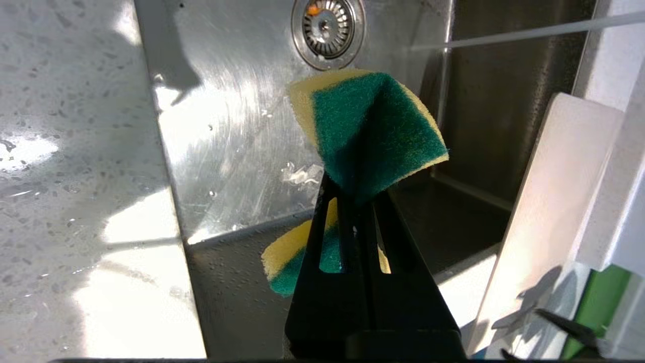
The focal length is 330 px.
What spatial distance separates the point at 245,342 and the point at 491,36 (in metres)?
0.527

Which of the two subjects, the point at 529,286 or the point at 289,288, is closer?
the point at 289,288

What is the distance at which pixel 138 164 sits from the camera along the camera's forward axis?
0.168 meters

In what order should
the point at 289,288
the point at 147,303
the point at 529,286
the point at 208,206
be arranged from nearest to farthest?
the point at 289,288
the point at 147,303
the point at 208,206
the point at 529,286

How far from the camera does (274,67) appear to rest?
16.31 inches

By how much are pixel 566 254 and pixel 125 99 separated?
2.243 feet

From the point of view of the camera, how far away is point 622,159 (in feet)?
1.775

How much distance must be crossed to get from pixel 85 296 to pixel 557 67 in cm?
55.7

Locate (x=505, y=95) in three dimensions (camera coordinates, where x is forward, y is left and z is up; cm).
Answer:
(49.2, -27.8, 13.8)

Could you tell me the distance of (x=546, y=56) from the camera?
17.32 inches

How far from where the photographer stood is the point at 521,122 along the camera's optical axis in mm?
484

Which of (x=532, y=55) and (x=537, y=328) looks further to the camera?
(x=537, y=328)

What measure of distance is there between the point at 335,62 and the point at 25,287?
1.339ft

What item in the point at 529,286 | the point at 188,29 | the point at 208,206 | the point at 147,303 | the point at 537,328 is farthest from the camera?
the point at 537,328

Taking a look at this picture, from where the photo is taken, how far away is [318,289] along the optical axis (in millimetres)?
79

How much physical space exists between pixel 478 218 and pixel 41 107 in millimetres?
523

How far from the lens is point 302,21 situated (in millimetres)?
418

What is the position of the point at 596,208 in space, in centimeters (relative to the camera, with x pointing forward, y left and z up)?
(58.5, -49.7, -4.0)

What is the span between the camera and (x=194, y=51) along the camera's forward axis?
35.8 cm

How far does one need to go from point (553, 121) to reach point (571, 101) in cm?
4.3

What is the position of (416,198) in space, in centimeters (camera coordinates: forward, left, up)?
(56.5, -16.4, -2.2)

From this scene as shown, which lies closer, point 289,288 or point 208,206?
point 289,288

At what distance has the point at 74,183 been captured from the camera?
15.5 centimetres
